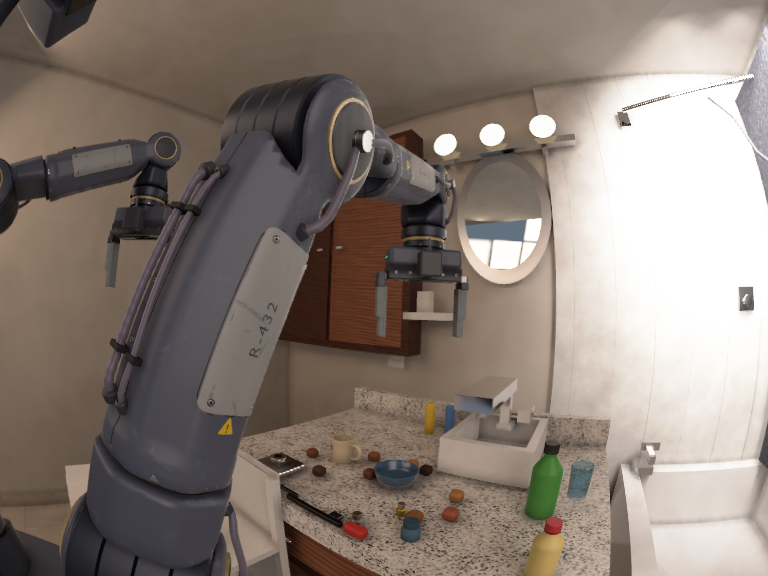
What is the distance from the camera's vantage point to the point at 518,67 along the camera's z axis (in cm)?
145.3

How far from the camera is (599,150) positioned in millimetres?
1388

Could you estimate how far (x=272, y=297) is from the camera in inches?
6.64

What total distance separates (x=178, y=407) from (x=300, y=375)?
2.595 m

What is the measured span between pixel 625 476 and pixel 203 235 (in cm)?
178.3

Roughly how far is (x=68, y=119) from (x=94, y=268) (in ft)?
3.202

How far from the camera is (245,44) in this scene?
4.288 feet

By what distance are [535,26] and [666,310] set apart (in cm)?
153.0

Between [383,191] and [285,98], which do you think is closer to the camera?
[285,98]

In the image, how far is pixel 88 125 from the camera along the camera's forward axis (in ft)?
4.082

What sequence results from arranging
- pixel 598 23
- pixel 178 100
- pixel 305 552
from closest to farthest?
pixel 305 552 → pixel 598 23 → pixel 178 100

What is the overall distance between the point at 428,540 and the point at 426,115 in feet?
7.681

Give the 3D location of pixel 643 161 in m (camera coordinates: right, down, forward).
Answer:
(1.367, -0.666, 1.241)

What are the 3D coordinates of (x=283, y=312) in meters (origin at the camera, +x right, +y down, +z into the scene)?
(-0.058, 0.014, 0.181)

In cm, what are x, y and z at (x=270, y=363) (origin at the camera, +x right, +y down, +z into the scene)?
(-92.5, 61.6, 250.0)

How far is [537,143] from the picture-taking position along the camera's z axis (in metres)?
1.533

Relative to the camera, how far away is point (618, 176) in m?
1.329

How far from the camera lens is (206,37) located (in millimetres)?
1189

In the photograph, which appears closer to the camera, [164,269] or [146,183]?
[164,269]

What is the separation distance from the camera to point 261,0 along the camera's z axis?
101.9cm

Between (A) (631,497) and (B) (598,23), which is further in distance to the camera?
(B) (598,23)

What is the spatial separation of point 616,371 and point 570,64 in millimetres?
1675

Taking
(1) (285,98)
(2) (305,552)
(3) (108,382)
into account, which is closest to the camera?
(3) (108,382)
